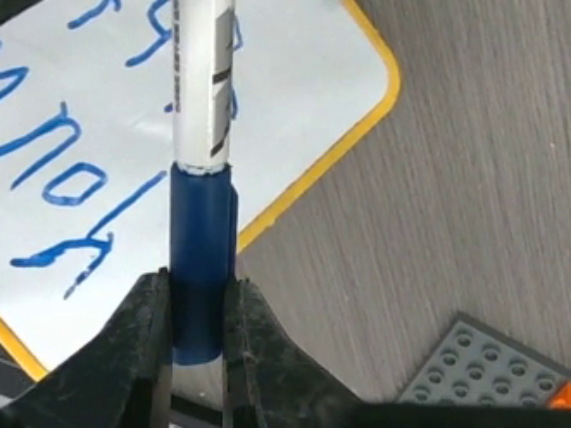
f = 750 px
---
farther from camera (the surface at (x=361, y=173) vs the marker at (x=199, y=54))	surface at (x=361, y=173)
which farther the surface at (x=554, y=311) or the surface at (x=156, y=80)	surface at (x=554, y=311)
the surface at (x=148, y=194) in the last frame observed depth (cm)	29.4
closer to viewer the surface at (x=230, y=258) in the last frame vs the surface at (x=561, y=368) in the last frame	surface at (x=230, y=258) in the last frame
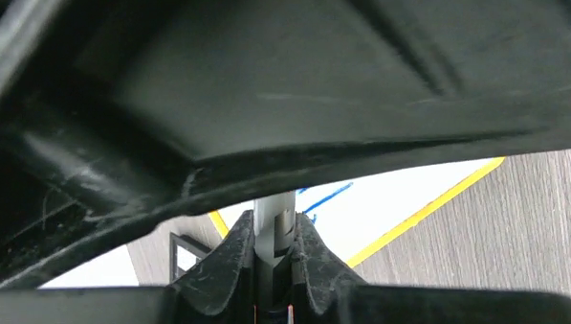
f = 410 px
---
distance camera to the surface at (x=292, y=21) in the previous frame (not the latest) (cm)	32.8
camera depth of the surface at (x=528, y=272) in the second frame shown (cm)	33.9
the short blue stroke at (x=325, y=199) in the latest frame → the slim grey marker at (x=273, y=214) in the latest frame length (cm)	16.4
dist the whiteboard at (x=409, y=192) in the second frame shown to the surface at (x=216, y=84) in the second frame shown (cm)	24.4
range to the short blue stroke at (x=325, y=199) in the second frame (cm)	27.2
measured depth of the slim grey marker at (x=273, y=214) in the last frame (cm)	11.1
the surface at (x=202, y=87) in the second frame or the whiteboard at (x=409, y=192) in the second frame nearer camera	surface at (x=202, y=87) in the second frame
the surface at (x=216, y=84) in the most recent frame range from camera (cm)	6.1
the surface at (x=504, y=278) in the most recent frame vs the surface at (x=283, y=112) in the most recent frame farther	surface at (x=504, y=278) in the most recent frame
